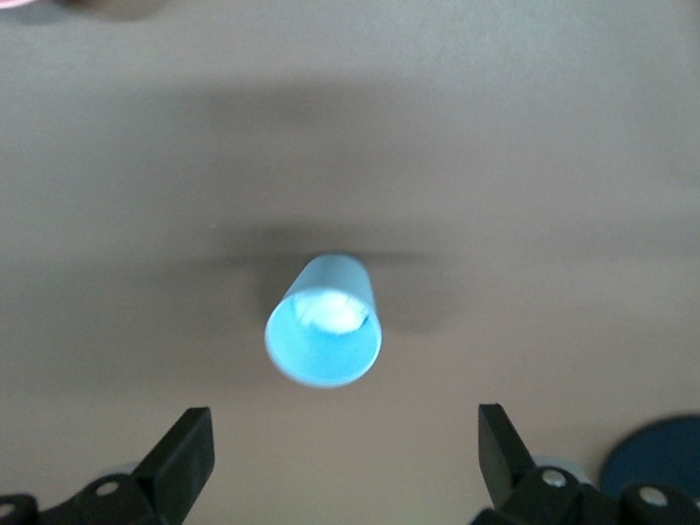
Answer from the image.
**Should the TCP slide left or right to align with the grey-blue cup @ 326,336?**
Left, no doubt.

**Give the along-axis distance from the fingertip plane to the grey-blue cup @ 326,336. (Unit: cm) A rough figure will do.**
19 cm from the fingertips.

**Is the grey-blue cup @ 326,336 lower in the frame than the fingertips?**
No.

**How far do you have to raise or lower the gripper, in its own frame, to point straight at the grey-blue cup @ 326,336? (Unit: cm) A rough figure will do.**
It's 3 cm down in the gripper's frame.

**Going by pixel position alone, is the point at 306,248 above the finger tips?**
Yes.

